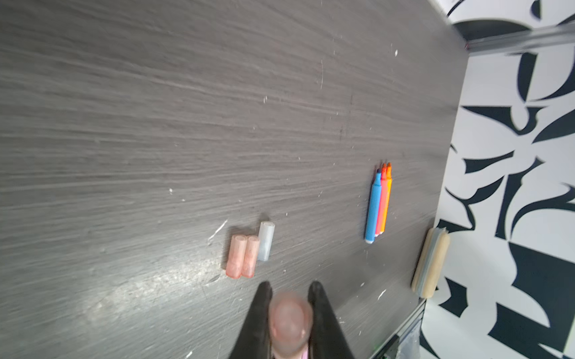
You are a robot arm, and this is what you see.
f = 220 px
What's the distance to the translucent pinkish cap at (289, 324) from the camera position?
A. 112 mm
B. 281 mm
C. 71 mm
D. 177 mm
C
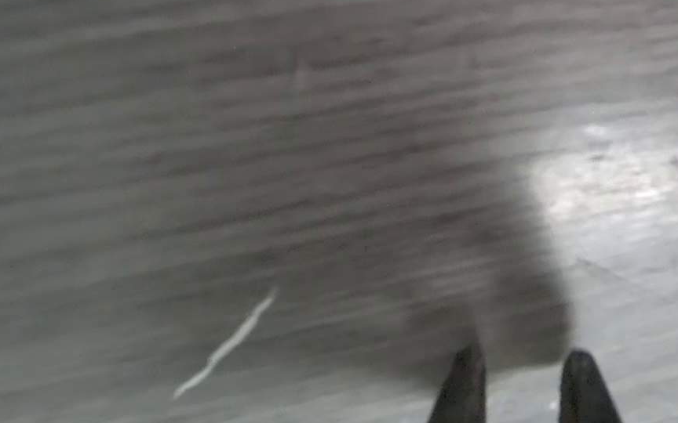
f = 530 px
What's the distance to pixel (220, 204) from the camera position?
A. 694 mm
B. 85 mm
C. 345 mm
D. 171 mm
B
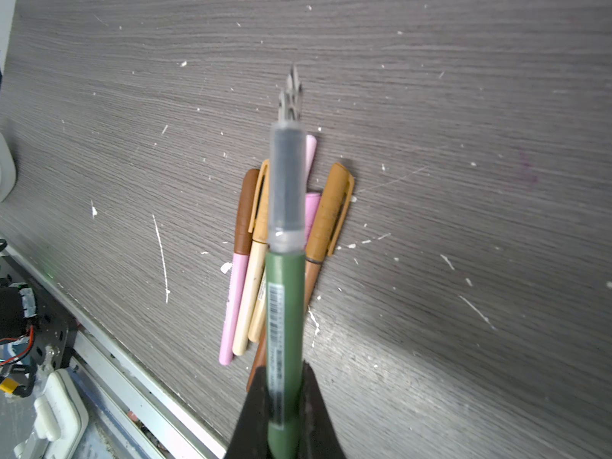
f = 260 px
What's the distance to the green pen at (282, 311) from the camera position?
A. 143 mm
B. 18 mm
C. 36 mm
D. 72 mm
D
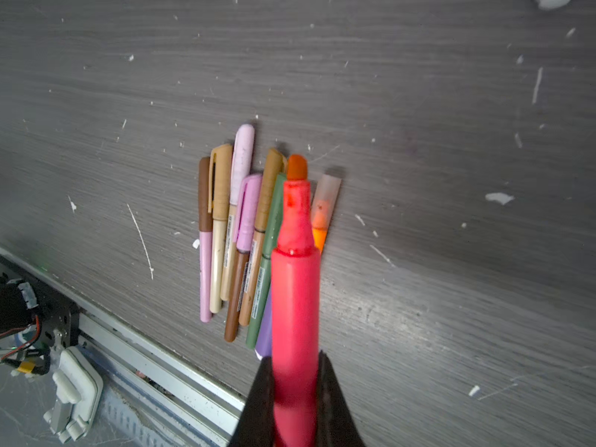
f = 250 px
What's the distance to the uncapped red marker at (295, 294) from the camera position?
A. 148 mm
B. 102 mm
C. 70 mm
C
